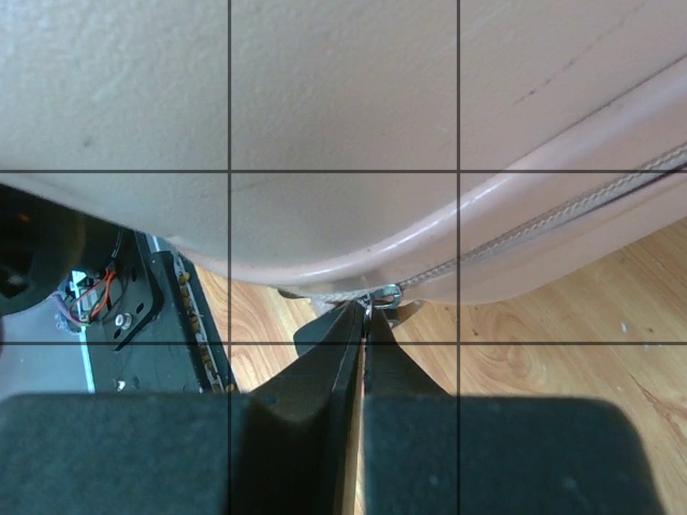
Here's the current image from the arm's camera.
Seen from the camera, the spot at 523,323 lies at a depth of 20.9 cm.
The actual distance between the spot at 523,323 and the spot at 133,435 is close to 20.2 cm.
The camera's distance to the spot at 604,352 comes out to 18.5 cm.
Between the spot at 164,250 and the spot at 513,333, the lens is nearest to the spot at 513,333.
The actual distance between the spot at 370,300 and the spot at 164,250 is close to 31.8 cm.
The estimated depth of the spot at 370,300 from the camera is 13.2 cm.
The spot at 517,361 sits 20.6 cm from the camera.
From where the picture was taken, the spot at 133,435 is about 3.3 cm away.
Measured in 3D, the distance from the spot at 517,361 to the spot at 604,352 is 3.7 cm.
